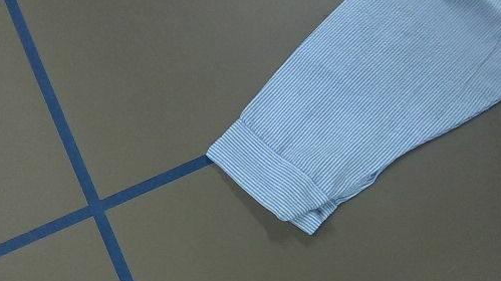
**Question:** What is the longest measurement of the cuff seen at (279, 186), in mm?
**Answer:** 112

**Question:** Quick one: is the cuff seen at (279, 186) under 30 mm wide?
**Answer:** no

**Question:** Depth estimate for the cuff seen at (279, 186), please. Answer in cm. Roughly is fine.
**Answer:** 39

